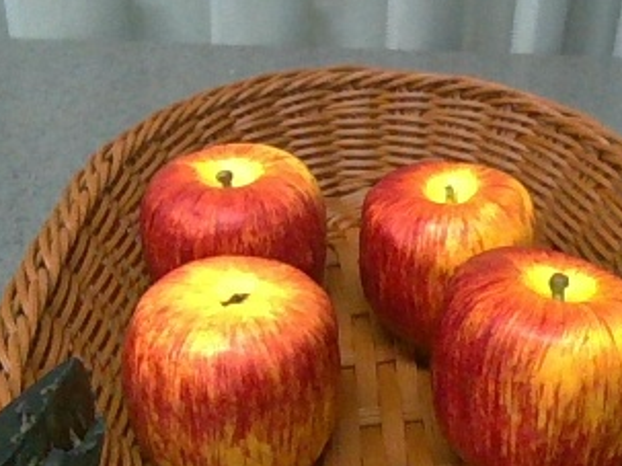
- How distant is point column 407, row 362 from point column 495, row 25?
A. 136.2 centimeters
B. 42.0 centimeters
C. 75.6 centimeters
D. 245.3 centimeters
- B
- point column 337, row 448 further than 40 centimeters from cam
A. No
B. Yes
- A
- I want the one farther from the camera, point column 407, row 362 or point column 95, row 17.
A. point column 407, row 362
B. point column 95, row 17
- B
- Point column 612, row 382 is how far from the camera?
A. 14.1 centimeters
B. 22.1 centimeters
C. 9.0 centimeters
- B
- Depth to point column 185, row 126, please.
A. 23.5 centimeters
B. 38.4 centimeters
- B
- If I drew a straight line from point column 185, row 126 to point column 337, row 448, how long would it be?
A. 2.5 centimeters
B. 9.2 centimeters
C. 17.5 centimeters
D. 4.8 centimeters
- C
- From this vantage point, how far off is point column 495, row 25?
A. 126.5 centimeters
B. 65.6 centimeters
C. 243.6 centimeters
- B
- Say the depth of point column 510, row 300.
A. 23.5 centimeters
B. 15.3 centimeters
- A
